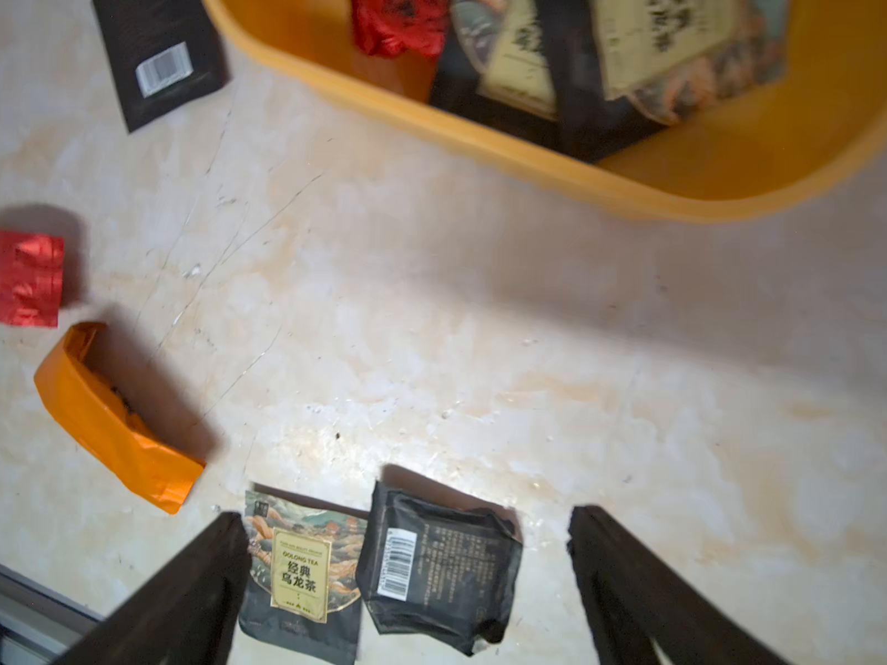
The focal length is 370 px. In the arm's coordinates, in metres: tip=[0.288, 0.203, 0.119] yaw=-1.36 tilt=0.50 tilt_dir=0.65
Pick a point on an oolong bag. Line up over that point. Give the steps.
Oolong bag: at (301, 610)
Spot straight below the gripper: (454, 425)
Offset right in the image ≈ -0.094 m
Offset up in the image ≈ -0.115 m
Image right, in the arm's axes = (cos(yaw), sin(yaw)) = (cos(-1.36), sin(-1.36)) = (0.209, -0.978)
Image up, in the arm's axes = (-sin(yaw), cos(yaw)) = (0.978, 0.209)
Move = offset right × image right + offset up × image up = -0.094 × (0.209, -0.978) + (-0.115) × (0.978, 0.209) = (-0.132, 0.068) m
New position = tip + move = (0.288, 0.203) + (-0.132, 0.068) = (0.156, 0.271) m
Distance to move = √((-0.132)² + 0.068²) = 0.148 m
Already lined up (within 0.02 m)? 0.148 ≥ 0.02, so no
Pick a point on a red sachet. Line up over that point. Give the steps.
Red sachet: at (9, 264)
Spot straight below the gripper: (454, 425)
Offset right in the image ≈ -0.275 m
Offset up in the image ≈ 0.085 m
Image right, in the arm's axes = (cos(yaw), sin(yaw)) = (cos(-1.36), sin(-1.36)) = (0.209, -0.978)
Image up, in the arm's axes = (-sin(yaw), cos(yaw)) = (0.978, 0.209)
Move = offset right × image right + offset up × image up = -0.275 × (0.209, -0.978) + 0.085 × (0.978, 0.209) = (0.026, 0.287) m
New position = tip + move = (0.288, 0.203) + (0.026, 0.287) = (0.314, 0.490) m
Distance to move = √(0.026² + 0.287²) = 0.288 m
Already lined up (within 0.02 m)? 0.288 ≥ 0.02, so no
